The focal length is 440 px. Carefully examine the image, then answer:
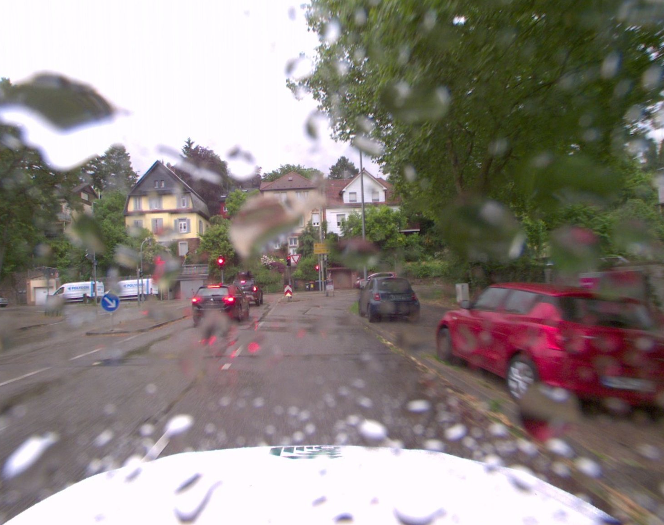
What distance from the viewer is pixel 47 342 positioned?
12093 millimetres

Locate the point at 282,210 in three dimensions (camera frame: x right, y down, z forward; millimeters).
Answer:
(-6982, -6966, 59653)

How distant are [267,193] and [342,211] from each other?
10520mm

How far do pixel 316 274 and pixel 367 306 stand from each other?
1434 inches

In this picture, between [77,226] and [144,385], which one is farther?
[77,226]

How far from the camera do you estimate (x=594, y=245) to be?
87.6 feet

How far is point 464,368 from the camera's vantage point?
724cm

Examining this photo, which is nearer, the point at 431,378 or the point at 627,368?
the point at 627,368

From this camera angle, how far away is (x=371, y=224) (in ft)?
174

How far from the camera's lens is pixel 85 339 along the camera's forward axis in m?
12.8

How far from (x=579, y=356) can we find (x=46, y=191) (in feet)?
103

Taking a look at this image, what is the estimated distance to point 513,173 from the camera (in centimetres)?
2483

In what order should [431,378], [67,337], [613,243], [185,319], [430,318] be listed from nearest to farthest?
[431,378], [67,337], [430,318], [185,319], [613,243]

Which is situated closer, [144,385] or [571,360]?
[571,360]

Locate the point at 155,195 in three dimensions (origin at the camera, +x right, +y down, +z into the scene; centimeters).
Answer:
(-2423, -899, 5840)

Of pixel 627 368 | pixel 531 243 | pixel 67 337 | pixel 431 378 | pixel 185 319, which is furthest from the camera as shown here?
pixel 531 243

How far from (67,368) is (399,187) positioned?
1856cm

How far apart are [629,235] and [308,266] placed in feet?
103

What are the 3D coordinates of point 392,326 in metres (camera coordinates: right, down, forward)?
(1.91, 2.04, 14.33)

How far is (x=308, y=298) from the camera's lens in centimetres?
3047

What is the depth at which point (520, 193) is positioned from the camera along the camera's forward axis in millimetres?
25158

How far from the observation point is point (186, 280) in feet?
166

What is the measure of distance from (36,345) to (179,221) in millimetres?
48841
